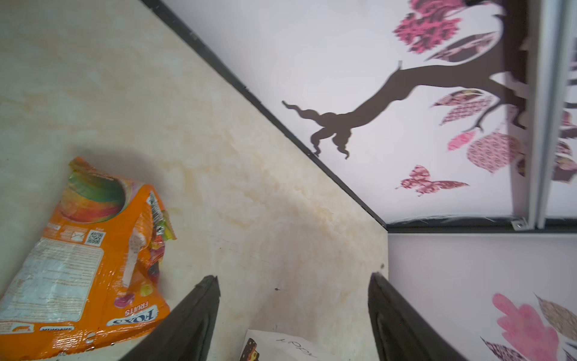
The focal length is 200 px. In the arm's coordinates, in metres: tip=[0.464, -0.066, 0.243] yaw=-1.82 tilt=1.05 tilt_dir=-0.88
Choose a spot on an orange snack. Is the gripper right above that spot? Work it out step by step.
Orange snack: pixel (83, 300)
Going straight down, the gripper lands at: (155, 260)
Error right in the picture ≈ -0.055 m
Error up in the picture ≈ -0.025 m
Picture right, in the arm's axes = (cos(yaw), sin(yaw)) = (cos(-1.82), sin(-1.82)) = (-0.247, -0.969)
Picture up, in the arm's axes = (-sin(yaw), cos(yaw)) = (0.969, -0.247)
Move = error right × picture right + error up × picture up = -0.055 × (-0.247, -0.969) + (-0.025) × (0.969, -0.247) = (-0.011, 0.059) m
New position = tip + move = (0.464, -0.066) + (-0.011, 0.059) = (0.453, -0.007) m
Length of the move = √((-0.011)² + 0.059²) = 0.060 m
Lined up (within 0.02 m)? 0.060 ≥ 0.02, so no
